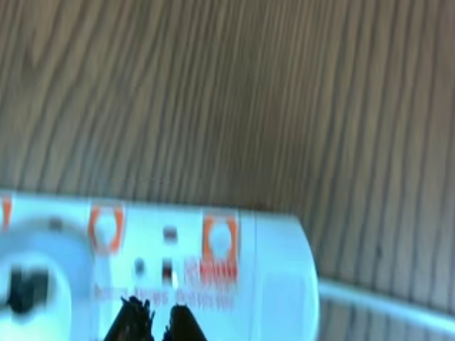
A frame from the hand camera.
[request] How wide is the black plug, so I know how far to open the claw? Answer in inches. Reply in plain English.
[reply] About 0.6 inches across.
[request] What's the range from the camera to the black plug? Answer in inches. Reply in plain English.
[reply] I'd estimate 7.4 inches.
